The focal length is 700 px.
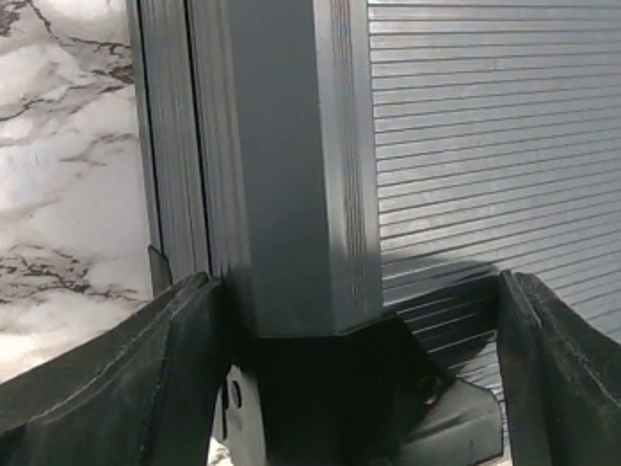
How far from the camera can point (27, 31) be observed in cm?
18.6

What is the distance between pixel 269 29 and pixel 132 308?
119mm

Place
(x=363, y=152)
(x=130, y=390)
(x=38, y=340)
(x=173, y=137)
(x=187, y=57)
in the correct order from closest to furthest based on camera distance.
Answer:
(x=130, y=390)
(x=363, y=152)
(x=187, y=57)
(x=173, y=137)
(x=38, y=340)

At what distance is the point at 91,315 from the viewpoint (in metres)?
0.207

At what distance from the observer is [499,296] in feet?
0.444

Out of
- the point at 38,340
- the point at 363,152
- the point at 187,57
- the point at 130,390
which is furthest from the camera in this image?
the point at 38,340

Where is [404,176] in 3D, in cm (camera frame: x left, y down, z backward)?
(-1.8, -1.0, -12.9)

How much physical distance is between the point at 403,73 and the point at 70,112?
4.20 inches

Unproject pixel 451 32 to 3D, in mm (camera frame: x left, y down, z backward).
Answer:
(-26, -38, -128)

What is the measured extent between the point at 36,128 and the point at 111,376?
11.9 centimetres

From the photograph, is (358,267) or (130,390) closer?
(130,390)

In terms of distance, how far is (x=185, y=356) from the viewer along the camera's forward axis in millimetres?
115

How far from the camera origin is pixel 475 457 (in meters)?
0.150

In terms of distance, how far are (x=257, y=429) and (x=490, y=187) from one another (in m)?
0.067

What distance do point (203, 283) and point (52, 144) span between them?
8.3 centimetres

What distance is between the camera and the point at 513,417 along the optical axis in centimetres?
12.0

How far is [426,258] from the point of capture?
135 millimetres

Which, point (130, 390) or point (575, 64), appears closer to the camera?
point (130, 390)

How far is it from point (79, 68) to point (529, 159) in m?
0.122

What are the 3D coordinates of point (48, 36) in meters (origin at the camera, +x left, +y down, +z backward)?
(0.068, -0.051, -0.188)

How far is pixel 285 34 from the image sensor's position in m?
0.117

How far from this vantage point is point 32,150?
0.192 m

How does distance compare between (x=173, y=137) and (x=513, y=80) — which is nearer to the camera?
(x=513, y=80)
